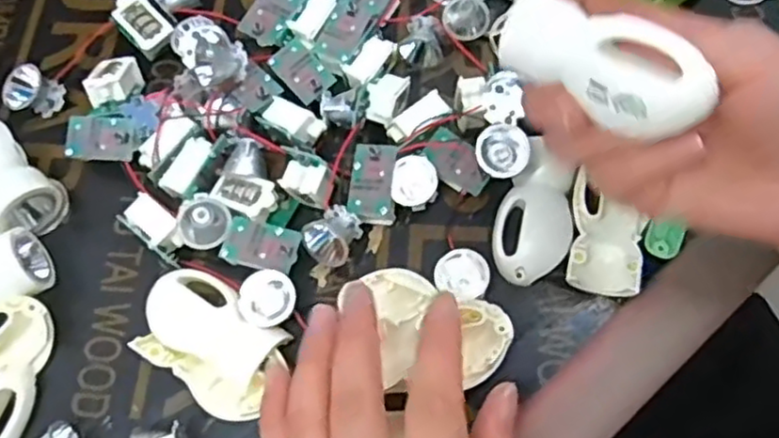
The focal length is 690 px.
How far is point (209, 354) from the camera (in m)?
0.284
